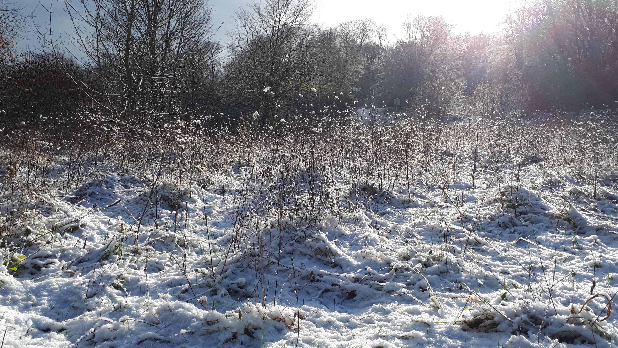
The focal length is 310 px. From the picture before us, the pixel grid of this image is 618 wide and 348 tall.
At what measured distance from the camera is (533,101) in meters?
19.8

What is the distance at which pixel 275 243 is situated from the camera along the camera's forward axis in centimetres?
325

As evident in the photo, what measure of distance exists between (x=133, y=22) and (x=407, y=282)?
7270 mm

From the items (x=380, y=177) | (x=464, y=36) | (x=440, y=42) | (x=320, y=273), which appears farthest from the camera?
(x=464, y=36)

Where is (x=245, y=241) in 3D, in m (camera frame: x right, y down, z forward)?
(-0.67, 0.70, 3.26)

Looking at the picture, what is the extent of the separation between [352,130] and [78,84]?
243 inches

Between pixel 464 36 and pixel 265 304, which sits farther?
pixel 464 36

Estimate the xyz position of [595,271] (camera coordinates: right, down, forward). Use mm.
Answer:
(2496, 852, 2713)

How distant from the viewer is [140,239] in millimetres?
3239

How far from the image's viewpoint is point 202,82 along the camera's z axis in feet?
54.7

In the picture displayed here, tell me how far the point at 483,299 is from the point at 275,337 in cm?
153

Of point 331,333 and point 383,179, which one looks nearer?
point 331,333

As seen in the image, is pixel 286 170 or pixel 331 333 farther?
pixel 286 170

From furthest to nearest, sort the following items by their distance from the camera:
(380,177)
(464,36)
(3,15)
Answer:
1. (464,36)
2. (3,15)
3. (380,177)

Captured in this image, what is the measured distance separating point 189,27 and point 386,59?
25.0 m

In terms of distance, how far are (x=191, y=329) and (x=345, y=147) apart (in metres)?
5.23

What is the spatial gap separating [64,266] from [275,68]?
1333cm

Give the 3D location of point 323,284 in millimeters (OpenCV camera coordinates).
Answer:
(125, 957, 2695)

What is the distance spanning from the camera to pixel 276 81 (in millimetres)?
14550

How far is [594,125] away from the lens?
707 cm

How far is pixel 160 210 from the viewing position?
410 cm

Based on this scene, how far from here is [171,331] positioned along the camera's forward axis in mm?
2015

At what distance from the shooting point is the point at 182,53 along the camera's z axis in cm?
877
